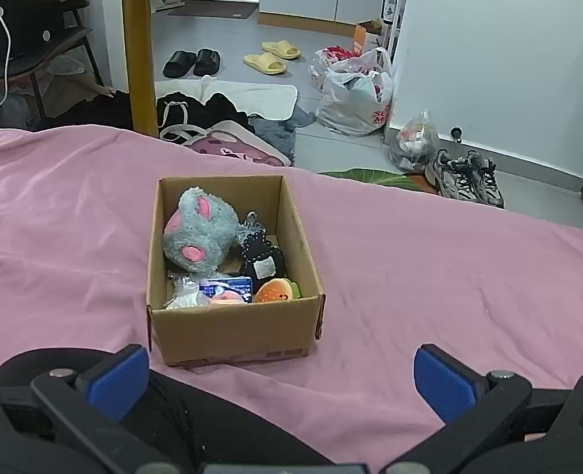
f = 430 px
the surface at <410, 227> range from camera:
23.2 inches.
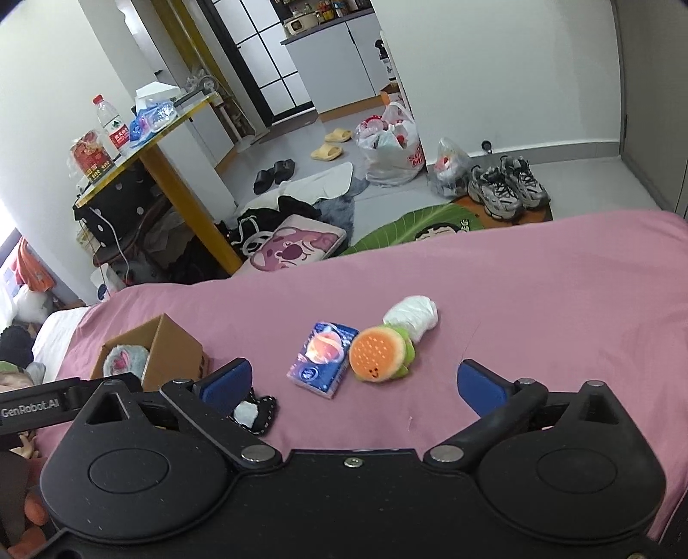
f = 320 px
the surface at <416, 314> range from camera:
11.0 inches.
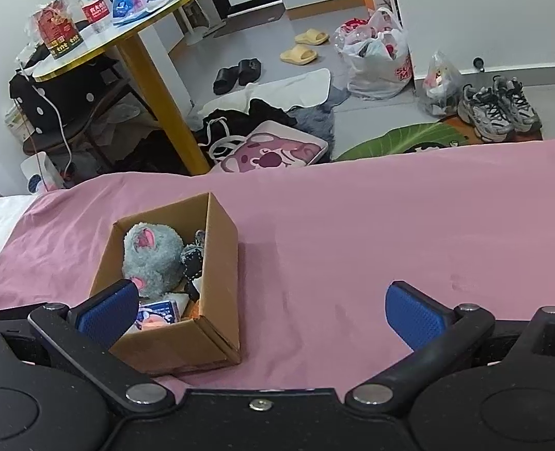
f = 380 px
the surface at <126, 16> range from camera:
29.4 inches.
